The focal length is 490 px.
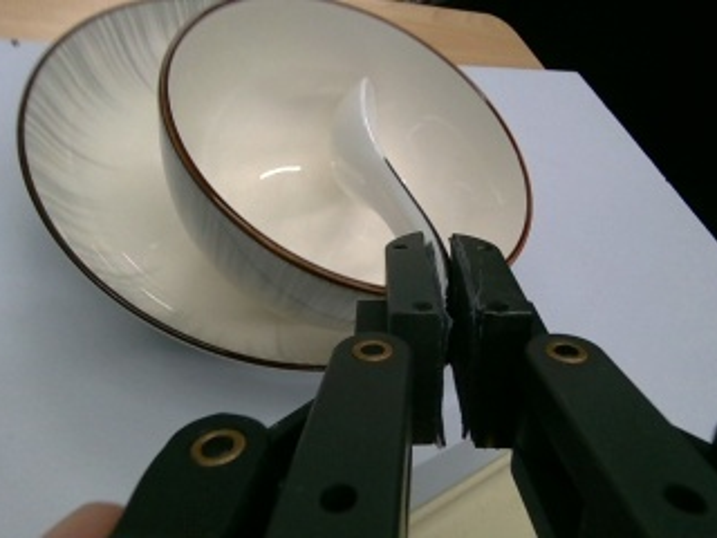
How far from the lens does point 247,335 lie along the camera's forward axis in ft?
0.48

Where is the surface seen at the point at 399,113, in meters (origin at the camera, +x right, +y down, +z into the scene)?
(0.016, -0.059, 0.182)

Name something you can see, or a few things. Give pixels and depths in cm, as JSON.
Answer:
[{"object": "white spoon", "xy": [373, 169], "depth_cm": 15.6}, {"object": "bowl", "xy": [272, 119], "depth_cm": 17.2}]

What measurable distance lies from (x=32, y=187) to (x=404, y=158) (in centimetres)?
11.9

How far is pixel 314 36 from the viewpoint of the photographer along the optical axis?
0.552ft

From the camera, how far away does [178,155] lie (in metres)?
0.12

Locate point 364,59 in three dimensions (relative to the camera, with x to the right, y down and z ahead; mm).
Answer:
(2, -76, 177)

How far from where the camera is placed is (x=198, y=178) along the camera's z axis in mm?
114

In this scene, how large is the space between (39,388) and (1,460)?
0.02 m

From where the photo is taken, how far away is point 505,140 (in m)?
0.17

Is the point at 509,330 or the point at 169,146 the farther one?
the point at 169,146

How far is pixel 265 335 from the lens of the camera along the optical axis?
0.15 metres

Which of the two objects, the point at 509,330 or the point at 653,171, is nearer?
the point at 509,330

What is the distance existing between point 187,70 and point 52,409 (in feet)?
0.34

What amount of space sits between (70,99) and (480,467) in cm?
19.2

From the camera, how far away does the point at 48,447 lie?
0.14 meters

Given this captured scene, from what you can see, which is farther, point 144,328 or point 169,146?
point 144,328

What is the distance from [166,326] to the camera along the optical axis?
0.14 metres
